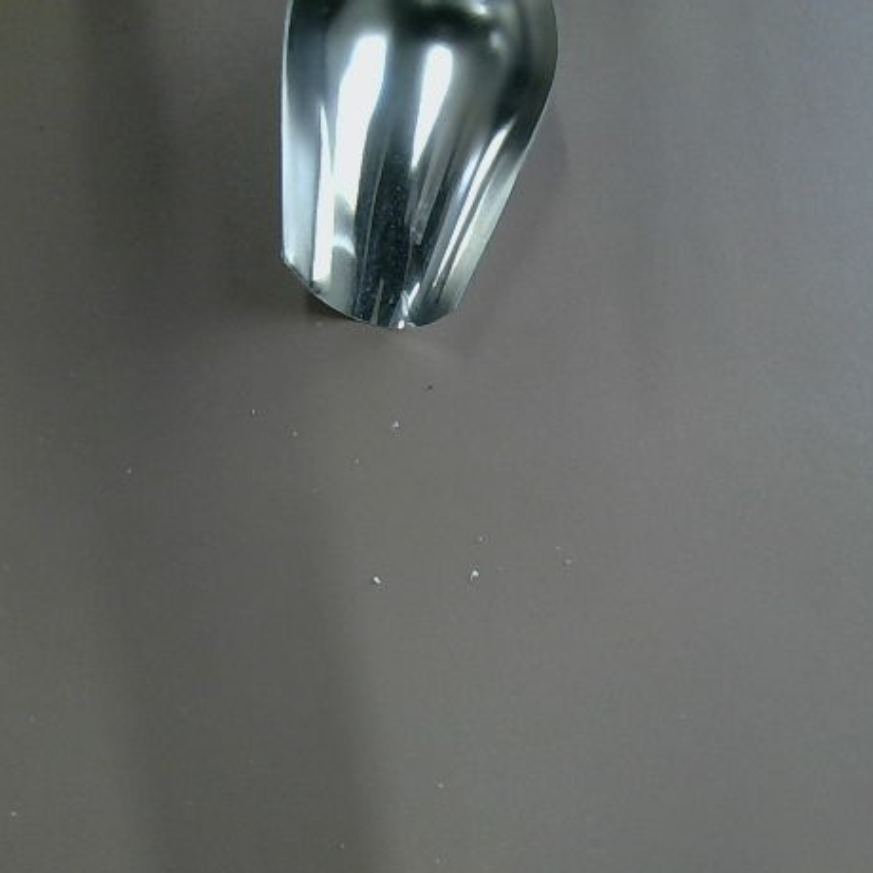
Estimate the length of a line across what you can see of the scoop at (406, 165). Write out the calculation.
Physical span ≈ 8.8 cm
Edges: (279, 165), (522, 165)
Span in pixels = 522 - 279 = 243 px
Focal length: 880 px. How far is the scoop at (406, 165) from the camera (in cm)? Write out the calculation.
Depth = focal length * physical span / span in pixels = 880 * 8.8 / 243 = 31.9 cm
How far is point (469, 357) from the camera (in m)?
0.351
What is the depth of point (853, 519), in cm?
35.9
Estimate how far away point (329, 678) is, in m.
0.353
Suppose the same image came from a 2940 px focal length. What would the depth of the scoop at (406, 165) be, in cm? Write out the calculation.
Depth = focal length * physical span / span in pixels = 2940 * 8.8 / 243 = 106.5 cm
